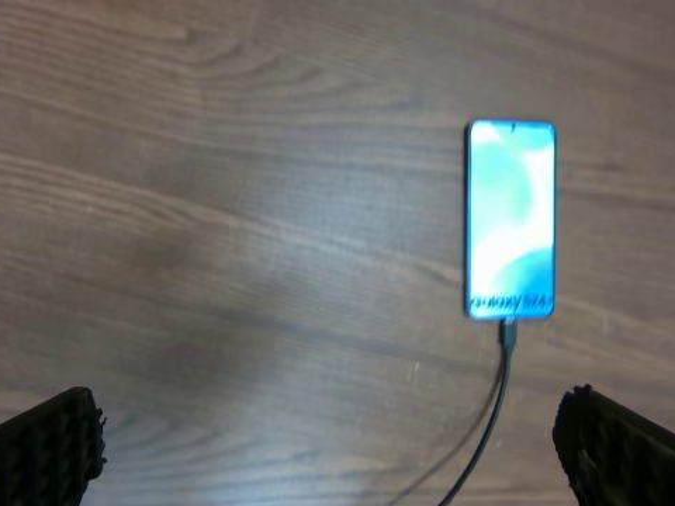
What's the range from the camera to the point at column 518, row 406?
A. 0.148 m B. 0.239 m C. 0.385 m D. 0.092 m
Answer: C. 0.385 m
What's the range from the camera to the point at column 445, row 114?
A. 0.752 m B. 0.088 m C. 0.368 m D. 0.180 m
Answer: C. 0.368 m
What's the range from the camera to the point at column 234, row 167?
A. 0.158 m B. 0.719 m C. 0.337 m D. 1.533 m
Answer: C. 0.337 m
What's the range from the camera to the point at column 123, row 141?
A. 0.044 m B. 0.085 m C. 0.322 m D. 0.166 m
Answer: C. 0.322 m
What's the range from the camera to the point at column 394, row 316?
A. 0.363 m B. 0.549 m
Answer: A. 0.363 m
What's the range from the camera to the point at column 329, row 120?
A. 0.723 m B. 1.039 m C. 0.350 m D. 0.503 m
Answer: C. 0.350 m
